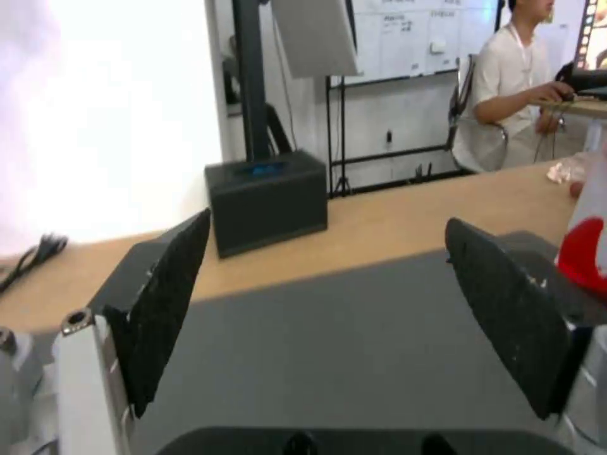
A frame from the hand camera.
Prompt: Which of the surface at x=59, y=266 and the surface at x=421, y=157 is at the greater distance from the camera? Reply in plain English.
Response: The surface at x=421, y=157 is the more distant one.

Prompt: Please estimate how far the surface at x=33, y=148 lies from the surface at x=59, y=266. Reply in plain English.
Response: I'd say 170mm.

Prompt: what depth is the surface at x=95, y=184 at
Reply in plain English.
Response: Roughly 593mm from the viewpoint.

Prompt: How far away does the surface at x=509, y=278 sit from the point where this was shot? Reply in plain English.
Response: Its depth is about 90mm.

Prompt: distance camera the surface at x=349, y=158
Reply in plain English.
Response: About 3003mm.

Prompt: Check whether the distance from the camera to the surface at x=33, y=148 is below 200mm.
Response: no

